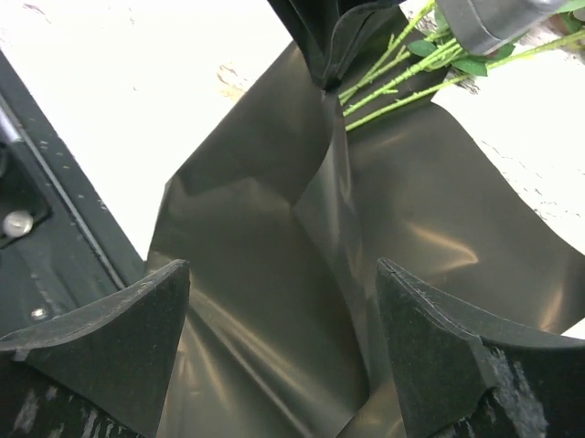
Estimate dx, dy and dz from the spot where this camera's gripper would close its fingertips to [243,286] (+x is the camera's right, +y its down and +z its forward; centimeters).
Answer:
(-4.2, 4.2, 18.8)

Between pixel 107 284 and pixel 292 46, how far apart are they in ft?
1.058

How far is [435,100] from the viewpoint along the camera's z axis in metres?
0.377

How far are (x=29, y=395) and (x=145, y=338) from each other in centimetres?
4.5

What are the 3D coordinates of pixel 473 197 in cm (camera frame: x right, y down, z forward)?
(17.5, -2.3, 34.9)

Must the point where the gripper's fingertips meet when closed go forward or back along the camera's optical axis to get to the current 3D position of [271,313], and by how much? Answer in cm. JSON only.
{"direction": "forward", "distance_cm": 18.4}

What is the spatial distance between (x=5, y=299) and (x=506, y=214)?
511mm

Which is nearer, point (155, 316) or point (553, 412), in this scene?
point (553, 412)

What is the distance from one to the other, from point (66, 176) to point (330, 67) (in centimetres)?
33.9

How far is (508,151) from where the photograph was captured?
0.357 meters

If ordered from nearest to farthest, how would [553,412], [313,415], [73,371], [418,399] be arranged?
[553,412]
[73,371]
[418,399]
[313,415]

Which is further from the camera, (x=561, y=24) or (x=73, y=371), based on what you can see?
(x=561, y=24)

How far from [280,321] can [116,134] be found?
278 mm

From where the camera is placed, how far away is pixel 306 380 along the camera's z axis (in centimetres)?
32.3

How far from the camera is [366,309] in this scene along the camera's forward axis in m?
0.329

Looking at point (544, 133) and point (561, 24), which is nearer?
point (544, 133)

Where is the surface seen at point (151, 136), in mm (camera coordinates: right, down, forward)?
(-161, -94, 399)

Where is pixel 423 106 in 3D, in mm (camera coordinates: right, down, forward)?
(135, -121, 375)

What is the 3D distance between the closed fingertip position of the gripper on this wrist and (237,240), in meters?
0.205

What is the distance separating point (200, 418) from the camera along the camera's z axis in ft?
1.035

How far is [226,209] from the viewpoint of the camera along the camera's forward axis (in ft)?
1.166

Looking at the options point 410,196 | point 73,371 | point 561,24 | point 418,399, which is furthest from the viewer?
point 561,24

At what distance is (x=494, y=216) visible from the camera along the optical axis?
343 mm

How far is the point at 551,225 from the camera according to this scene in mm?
336

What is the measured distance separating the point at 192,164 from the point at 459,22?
1.023 ft

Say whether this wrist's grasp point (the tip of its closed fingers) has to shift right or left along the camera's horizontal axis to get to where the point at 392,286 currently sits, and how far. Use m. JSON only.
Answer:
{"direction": "right", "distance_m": 0.039}

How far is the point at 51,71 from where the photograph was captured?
0.434 meters
